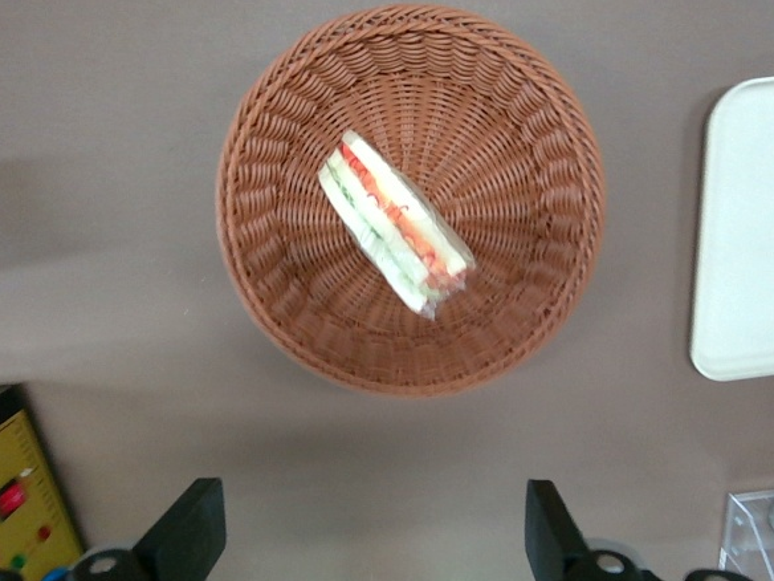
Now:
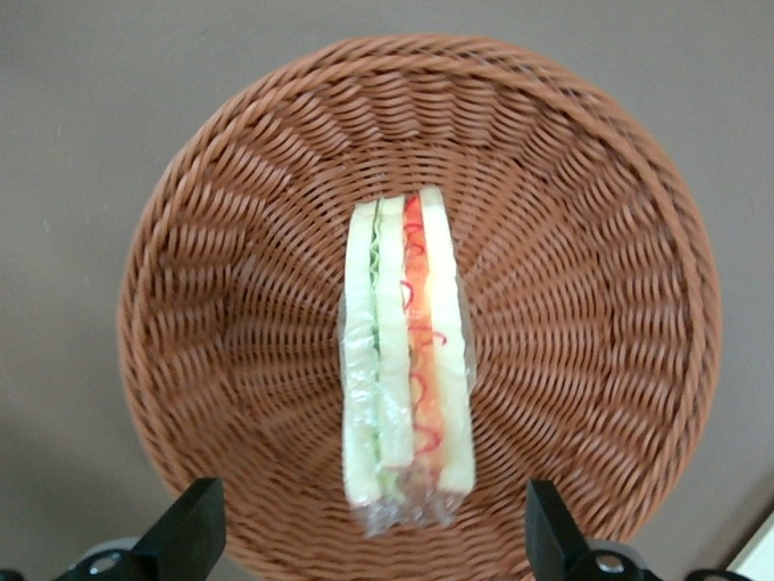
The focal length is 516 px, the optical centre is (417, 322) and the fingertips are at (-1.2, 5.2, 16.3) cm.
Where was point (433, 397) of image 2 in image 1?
[418, 237]
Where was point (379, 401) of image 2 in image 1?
[396, 258]
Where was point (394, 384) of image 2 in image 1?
[396, 245]
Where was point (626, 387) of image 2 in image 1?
[553, 198]
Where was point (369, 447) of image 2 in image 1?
[405, 281]
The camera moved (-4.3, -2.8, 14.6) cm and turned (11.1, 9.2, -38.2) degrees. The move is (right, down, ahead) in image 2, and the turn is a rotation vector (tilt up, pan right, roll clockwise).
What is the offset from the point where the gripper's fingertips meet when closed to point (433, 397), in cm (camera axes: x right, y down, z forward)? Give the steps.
In image 1: (418, 237)
Lens distortion: small
Without the rotation = (418, 237) rotated by (-11.1, -9.2, 38.2) degrees = (361, 323)
Parallax in y = 323 - 397 = -74 px
Pixels from centre = 323 - 322 = 1 px
Depth = (focal length × move down - pixels from centre × move ahead) / parallax = (516 × (-2.8) - 1 × 14.6) / (-74) = (-1444.8 - 14.6) / (-74) = -1459.4 / (-74) = 19.7 cm
Right of the camera = (x - centre x) × depth / focal length = (433 - 417) × 19.7 / 516 = 0.6 cm
Down from the camera = (y - centre y) × depth / focal length = (397 - 322) × 19.7 / 516 = 2.9 cm
Offset = (right, down, depth) - fingertips = (0.6, 2.9, 19.7) - (-1.2, 5.2, 16.3) = (1.8, -2.3, 3.4) cm
Between the fingers? no
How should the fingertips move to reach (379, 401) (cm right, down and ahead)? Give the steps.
In image 1: (396, 258)
Lens distortion: small
Without the rotation = (396, 258) rotated by (-11.1, -9.2, 38.2) degrees = (331, 325)
Parallax in y = 325 - 401 = -76 px
Pixels from centre = 325 - 322 = 3 px
Depth = (focal length × move down - pixels from centre × move ahead) / parallax = (516 × (-2.8) - 3 × 14.6) / (-76) = (-1444.8 - 43.8) / (-76) = -1488.6 / (-76) = 19.6 cm
Right of the camera = (x - centre x) × depth / focal length = (379 - 417) × 19.6 / 516 = -1.4 cm
Down from the camera = (y - centre y) × depth / focal length = (401 - 322) × 19.6 / 516 = 3.0 cm
Offset = (right, down, depth) - fingertips = (-1.4, 3.0, 19.6) - (-1.2, 5.2, 16.3) = (-0.2, -2.2, 3.3) cm
Between the fingers? no
